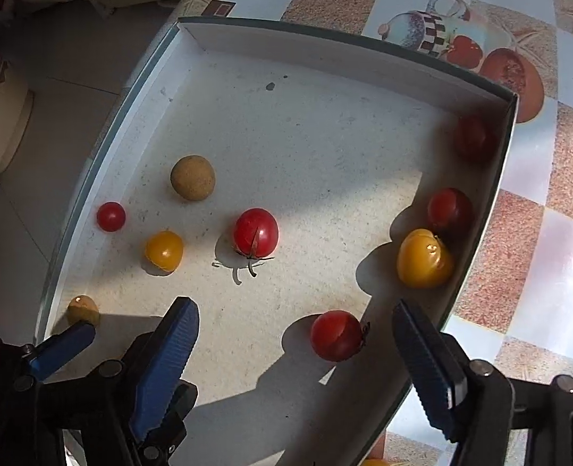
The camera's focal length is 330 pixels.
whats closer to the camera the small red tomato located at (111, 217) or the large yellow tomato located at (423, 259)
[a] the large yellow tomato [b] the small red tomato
a
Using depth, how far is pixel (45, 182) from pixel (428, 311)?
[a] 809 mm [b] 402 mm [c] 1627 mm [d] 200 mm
c
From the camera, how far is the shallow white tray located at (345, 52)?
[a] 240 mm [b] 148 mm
b
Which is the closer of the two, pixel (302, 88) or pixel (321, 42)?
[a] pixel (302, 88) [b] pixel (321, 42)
b
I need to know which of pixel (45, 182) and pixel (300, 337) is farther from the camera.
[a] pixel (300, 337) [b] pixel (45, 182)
b
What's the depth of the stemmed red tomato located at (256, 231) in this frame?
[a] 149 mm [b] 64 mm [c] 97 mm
a
